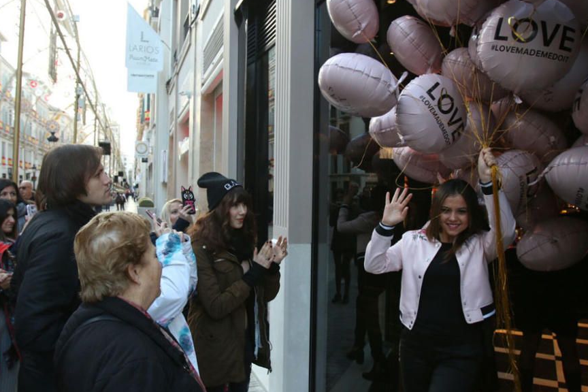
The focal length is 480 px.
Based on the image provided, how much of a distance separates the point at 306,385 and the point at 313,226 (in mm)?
1368

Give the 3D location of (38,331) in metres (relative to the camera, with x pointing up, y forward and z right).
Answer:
(-0.58, 2.06, -1.11)

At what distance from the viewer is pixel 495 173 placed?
233 centimetres

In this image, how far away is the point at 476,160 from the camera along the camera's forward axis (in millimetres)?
2800

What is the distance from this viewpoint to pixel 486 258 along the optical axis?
2.66 meters

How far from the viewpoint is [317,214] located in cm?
420

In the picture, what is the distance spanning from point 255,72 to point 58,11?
804 centimetres

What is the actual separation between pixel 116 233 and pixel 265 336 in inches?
72.1

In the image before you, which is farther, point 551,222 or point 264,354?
point 264,354

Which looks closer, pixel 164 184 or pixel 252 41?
pixel 252 41

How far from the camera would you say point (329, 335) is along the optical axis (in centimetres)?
417

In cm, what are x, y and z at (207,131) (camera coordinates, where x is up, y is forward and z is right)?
(140, 1039, -188)

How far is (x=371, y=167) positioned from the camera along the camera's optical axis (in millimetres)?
4039

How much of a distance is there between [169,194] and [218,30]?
42.1 feet

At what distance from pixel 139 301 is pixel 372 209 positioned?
2768 millimetres

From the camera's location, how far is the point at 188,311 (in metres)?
2.94

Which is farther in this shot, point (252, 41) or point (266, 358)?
point (252, 41)

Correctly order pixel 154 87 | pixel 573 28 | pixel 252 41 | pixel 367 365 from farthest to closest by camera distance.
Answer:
pixel 154 87
pixel 252 41
pixel 367 365
pixel 573 28

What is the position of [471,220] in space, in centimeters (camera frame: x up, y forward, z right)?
(-13, 266, 96)

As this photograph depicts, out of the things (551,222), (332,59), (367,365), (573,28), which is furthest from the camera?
(367,365)

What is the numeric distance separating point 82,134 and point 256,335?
40829 millimetres

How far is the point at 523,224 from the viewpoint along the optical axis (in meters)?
2.75

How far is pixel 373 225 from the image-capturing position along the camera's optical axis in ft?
13.1
